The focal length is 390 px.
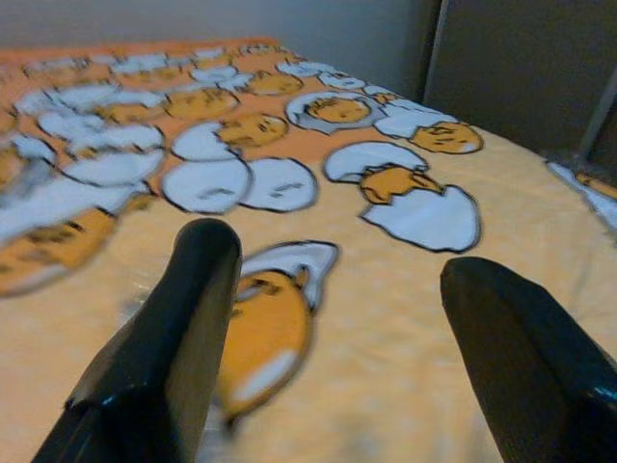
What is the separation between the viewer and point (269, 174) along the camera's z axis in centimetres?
49.5

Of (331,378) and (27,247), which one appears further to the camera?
(27,247)

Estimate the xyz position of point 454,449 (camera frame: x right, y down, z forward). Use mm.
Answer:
(85, 130, 234)

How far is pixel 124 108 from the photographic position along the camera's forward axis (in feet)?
2.270

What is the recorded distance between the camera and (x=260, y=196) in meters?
0.454

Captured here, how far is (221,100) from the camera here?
0.723 meters

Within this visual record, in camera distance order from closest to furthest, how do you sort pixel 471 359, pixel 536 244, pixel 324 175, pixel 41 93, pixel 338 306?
pixel 471 359 → pixel 338 306 → pixel 536 244 → pixel 324 175 → pixel 41 93

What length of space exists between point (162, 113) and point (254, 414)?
577mm

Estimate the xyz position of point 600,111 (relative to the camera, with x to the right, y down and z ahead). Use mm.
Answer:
(751, -316, 1023)

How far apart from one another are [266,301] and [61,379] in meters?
0.149

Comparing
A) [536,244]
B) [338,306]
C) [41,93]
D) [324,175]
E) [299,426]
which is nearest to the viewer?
[299,426]

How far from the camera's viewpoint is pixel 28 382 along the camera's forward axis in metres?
0.261

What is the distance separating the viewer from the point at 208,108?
0.690m

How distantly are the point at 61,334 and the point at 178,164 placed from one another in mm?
281

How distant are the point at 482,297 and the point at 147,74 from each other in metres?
0.940

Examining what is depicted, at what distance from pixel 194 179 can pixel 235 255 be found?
409 millimetres

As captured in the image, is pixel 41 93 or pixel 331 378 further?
pixel 41 93

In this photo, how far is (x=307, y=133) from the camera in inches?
23.58

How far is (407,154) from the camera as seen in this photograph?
21.06 inches

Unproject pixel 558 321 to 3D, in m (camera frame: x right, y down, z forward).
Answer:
(0.043, 0.016, 0.069)

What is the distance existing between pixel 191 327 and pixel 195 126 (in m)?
0.609

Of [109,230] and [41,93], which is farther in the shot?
[41,93]

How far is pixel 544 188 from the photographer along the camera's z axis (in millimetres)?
469
